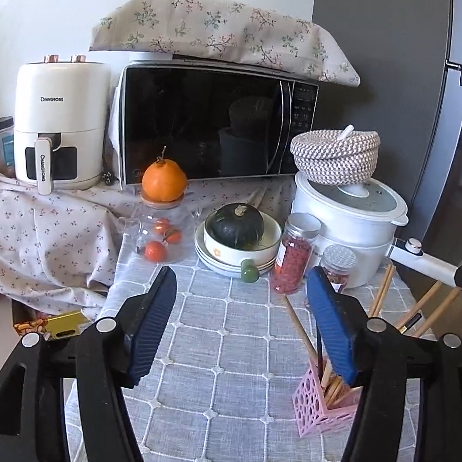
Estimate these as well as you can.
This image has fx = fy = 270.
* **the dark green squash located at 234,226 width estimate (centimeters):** 10.5
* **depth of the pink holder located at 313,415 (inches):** 9.0
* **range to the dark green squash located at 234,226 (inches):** 19.7
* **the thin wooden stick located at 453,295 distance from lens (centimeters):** 18.1
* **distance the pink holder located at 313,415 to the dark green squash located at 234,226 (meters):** 0.349
